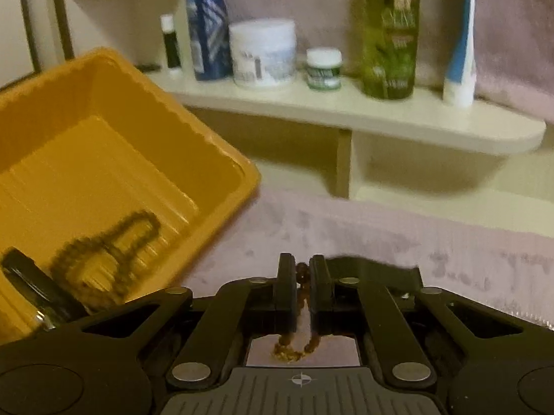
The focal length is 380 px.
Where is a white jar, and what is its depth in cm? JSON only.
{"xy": [264, 52], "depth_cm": 32.9}
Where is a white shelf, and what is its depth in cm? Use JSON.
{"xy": [352, 118], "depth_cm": 30.1}
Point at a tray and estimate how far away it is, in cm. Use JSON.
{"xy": [65, 138], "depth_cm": 31.4}
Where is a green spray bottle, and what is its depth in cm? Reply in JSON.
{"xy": [392, 2], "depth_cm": 27.1}
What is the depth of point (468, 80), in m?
0.287
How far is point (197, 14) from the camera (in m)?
0.340
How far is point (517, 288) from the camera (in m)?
0.248
